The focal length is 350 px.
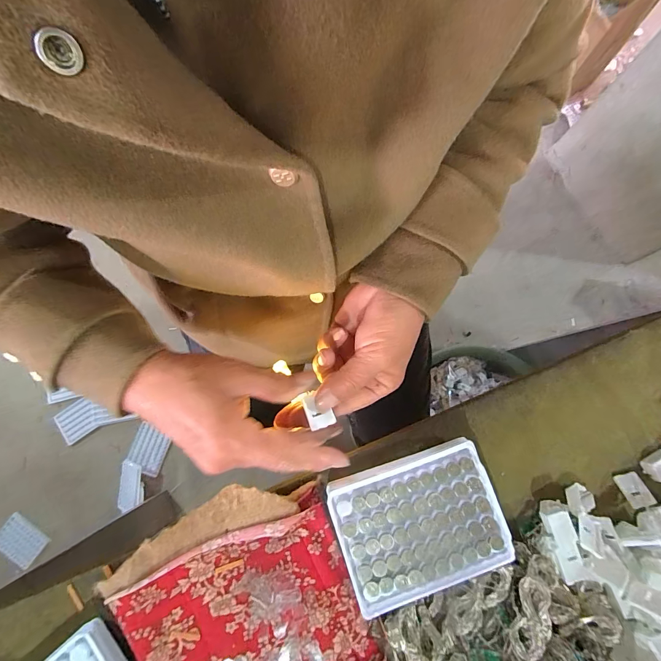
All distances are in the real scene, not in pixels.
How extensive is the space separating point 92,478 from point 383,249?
104.8cm

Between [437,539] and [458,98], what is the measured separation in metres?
0.303

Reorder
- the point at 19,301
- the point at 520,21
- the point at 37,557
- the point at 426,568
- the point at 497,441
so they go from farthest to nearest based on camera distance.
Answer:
the point at 37,557
the point at 497,441
the point at 426,568
the point at 19,301
the point at 520,21

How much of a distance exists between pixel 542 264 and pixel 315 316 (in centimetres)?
100.1

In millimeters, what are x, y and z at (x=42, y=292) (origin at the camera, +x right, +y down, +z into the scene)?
(-192, -26, 232)

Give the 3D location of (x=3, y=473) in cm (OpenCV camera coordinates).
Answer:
(-87.8, 38.3, 93.3)

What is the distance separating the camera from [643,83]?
2.635 ft

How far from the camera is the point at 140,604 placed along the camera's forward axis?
0.863ft

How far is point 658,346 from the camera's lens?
337 mm

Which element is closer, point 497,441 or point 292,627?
point 292,627

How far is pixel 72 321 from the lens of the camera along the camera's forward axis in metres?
0.231

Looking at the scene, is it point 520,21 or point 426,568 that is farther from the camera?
point 426,568

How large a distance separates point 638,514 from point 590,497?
0.136 ft

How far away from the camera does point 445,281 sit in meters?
0.263

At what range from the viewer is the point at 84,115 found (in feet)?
0.359

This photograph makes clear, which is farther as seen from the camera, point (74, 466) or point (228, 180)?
point (74, 466)

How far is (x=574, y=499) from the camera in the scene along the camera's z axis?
0.941 feet

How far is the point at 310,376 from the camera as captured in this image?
24.0 cm

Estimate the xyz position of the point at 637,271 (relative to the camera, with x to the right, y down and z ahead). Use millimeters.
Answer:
(909, -174, 1028)

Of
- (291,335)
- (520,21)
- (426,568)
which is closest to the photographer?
(520,21)

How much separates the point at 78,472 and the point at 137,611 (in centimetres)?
87.6

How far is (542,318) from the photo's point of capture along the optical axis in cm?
106.3

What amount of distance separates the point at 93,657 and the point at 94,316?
0.250m
